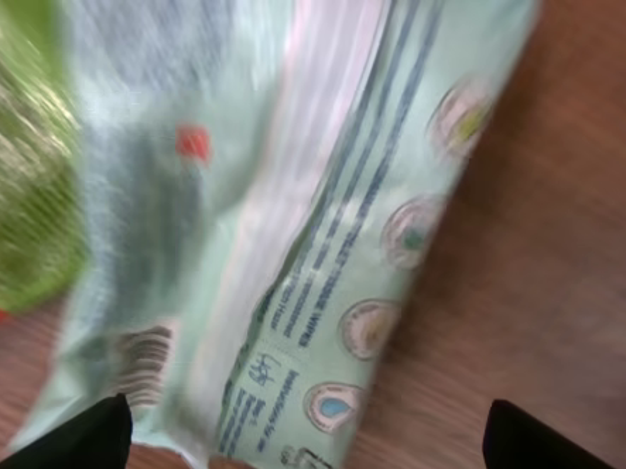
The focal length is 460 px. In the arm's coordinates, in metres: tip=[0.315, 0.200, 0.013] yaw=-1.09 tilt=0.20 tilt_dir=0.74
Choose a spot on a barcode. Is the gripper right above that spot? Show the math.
Barcode: at (146, 345)
Where the gripper would land: (308, 390)
Offset right in the picture ≈ -0.039 m
Offset up in the picture ≈ 0.009 m
Picture right, in the arm's axes = (cos(yaw), sin(yaw)) = (cos(-1.09), sin(-1.09)) = (0.462, -0.887)
Picture up, in the arm's axes = (-sin(yaw), cos(yaw)) = (0.887, 0.462)
Move = offset right × picture right + offset up × picture up = -0.039 × (0.462, -0.887) + 0.009 × (0.887, 0.462) = (-0.010, 0.039) m
New position = tip + move = (0.315, 0.200) + (-0.010, 0.039) = (0.305, 0.239) m
Length of the move = √((-0.010)² + 0.039²) = 0.040 m
Lined up (within 0.02 m)? 0.040 ≥ 0.02, so no
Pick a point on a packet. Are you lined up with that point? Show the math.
Packet: at (284, 117)
Where the gripper would land: (308, 390)
Offset right in the picture ≈ -0.004 m
Offset up in the picture ≈ 0.061 m
Picture right, in the arm's axes = (cos(yaw), sin(yaw)) = (cos(-1.09), sin(-1.09)) = (0.462, -0.887)
Picture up, in the arm's axes = (-sin(yaw), cos(yaw)) = (0.887, 0.462)
Move = offset right × picture right + offset up × picture up = -0.004 × (0.462, -0.887) + 0.061 × (0.887, 0.462) = (0.052, 0.032) m
New position = tip + move = (0.315, 0.200) + (0.052, 0.032) = (0.367, 0.232) m
Length of the move = √(0.052² + 0.032²) = 0.061 m
Lined up (within 0.02 m)? 0.061 ≥ 0.02, so no
